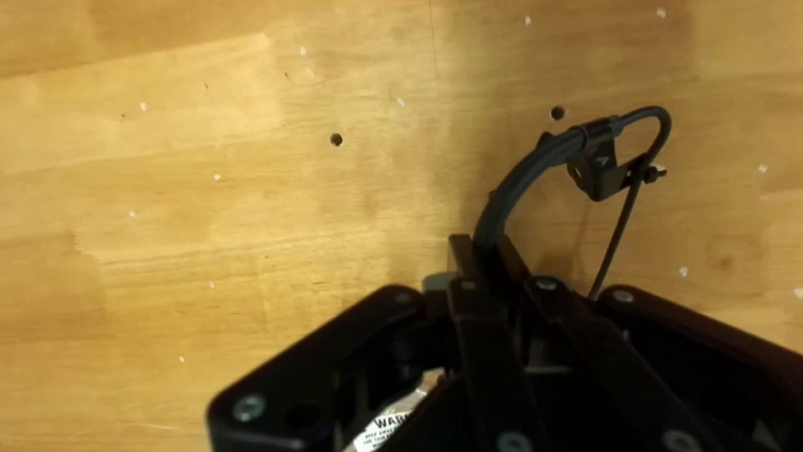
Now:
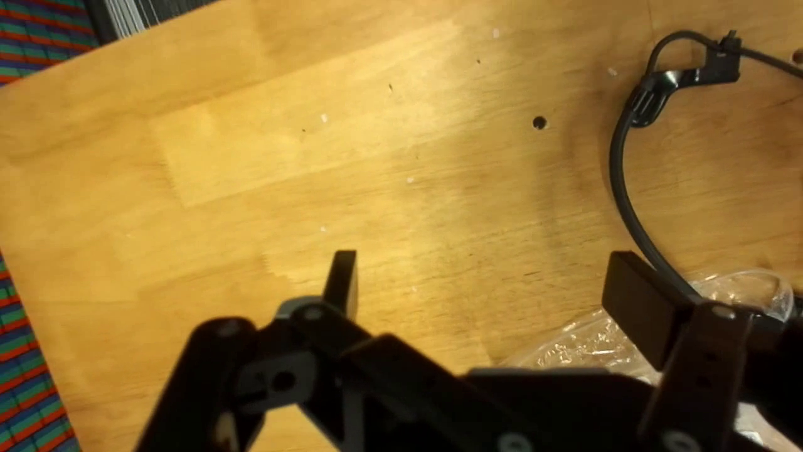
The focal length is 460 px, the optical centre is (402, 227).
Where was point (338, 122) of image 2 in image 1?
[156, 112]
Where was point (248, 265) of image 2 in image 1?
[58, 241]
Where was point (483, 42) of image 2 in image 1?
[290, 57]
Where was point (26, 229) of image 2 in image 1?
out of view
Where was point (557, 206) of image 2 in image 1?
[345, 220]
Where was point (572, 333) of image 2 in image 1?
hidden
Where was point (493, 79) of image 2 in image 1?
[298, 93]
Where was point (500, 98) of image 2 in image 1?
[303, 112]
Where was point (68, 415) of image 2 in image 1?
out of view
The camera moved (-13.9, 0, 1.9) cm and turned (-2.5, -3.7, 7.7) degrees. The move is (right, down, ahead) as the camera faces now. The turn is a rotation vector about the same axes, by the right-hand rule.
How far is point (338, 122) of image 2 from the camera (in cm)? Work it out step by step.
In image 1: (156, 112)
Lens distortion: small
With the camera's turn undone = (156, 112) rotated by (2.5, 3.7, -7.7) degrees = (177, 126)
Disparity in x = 177 - 338 = -161 px
Pixels from centre = 177 - 402 = -225 px
Depth = (focal length * move right - pixels from centre * move ahead) / disparity = (460 * (-13.9) - (-225) * 1.9) / (-161) = (-6394 - (-427.5)) / (-161) = -5966.5 / (-161) = 37.1 cm
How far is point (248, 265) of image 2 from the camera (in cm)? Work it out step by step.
In image 1: (58, 241)
Lens distortion: small
With the camera's turn undone = (58, 241) rotated by (2.5, 3.7, -7.7) degrees = (106, 263)
Disparity in x = 106 - 248 = -142 px
Pixels from centre = 106 - 402 = -296 px
Depth = (focal length * move right - pixels from centre * move ahead) / disparity = (460 * (-13.9) - (-296) * 1.9) / (-142) = (-6394 - (-562.4)) / (-142) = -5831.6 / (-142) = 41.1 cm
